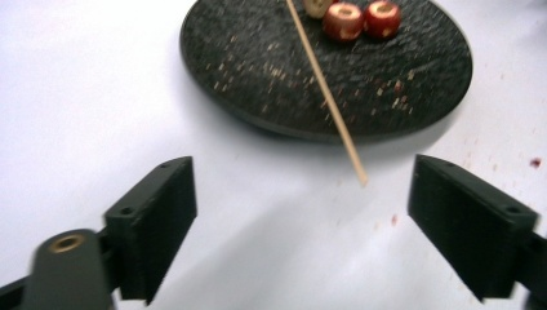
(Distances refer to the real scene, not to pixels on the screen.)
The segment joining the spot at pixel (x=453, y=78) and the spot at pixel (x=519, y=251) has a length of 15.4 cm.
Straight-line distance, the spot at pixel (x=410, y=107) to the spot at pixel (x=288, y=83): 8.0 cm.
The spot at pixel (x=93, y=177) and the spot at pixel (x=57, y=14) sit about 18.5 cm from each other.
